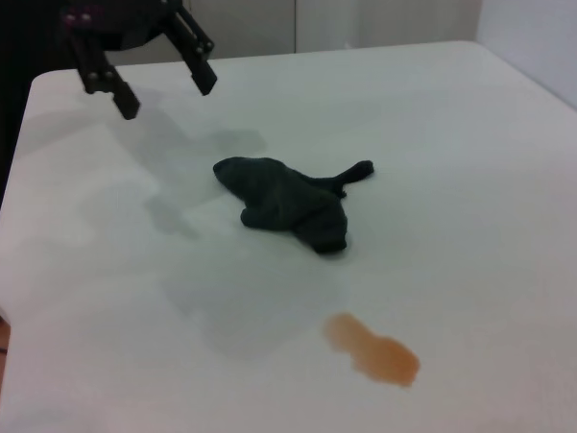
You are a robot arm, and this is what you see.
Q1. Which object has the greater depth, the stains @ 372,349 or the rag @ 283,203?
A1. the rag

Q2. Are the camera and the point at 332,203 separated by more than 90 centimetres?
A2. no

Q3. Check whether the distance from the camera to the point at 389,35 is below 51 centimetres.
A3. no

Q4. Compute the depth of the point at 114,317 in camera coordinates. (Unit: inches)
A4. 15.4 inches

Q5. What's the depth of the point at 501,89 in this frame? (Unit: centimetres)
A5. 68.6 centimetres

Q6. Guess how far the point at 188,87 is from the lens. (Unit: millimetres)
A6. 673 millimetres

